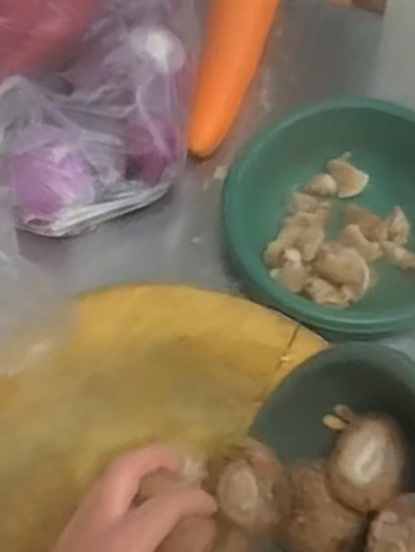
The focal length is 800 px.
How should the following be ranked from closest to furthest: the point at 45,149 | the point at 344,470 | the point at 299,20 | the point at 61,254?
the point at 344,470 → the point at 45,149 → the point at 61,254 → the point at 299,20

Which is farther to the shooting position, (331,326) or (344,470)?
(331,326)

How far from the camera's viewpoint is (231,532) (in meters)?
0.455

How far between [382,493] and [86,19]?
1.402 feet

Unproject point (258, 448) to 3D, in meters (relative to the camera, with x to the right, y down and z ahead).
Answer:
(0.030, 0.102, 0.471)

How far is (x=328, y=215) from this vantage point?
0.672 m

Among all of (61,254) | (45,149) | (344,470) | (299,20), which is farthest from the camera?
(299,20)

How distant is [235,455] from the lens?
0.478 meters

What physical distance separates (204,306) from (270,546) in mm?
173

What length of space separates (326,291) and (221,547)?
0.242 metres

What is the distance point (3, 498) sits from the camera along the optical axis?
51.8 centimetres

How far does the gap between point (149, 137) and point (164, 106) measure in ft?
0.173

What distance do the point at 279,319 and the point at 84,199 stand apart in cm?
18.1

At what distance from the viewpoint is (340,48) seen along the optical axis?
75.3cm

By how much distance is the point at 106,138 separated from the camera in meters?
0.605

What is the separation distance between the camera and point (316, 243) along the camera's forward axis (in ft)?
2.085

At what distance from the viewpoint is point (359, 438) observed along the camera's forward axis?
471 millimetres

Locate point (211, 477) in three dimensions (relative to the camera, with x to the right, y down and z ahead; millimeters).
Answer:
(3, 125, 498)

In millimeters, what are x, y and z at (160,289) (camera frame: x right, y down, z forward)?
(-34, 9, 584)

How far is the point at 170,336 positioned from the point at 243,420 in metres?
0.079

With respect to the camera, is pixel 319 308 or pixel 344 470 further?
pixel 319 308

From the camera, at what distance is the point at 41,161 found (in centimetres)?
60.7
